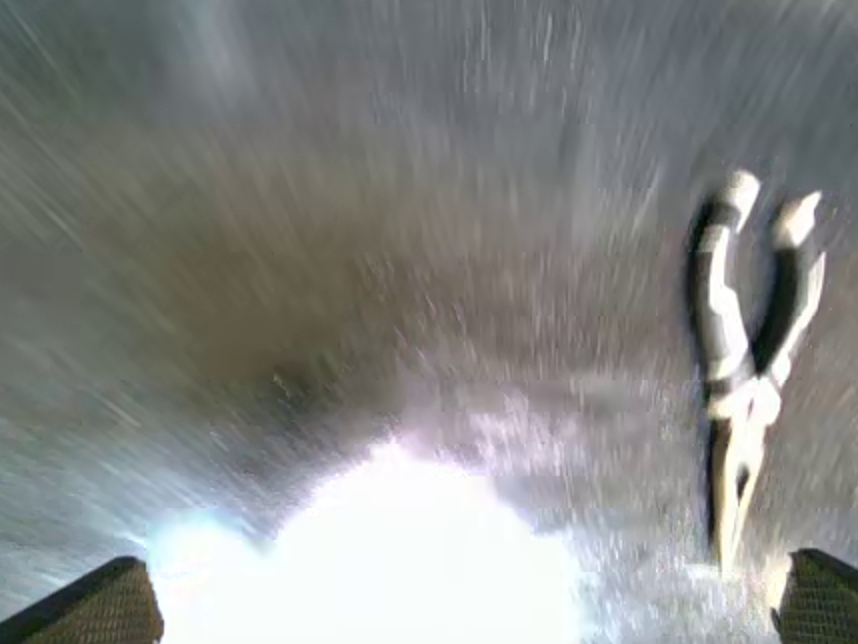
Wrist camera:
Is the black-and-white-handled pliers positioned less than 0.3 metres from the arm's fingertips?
Yep
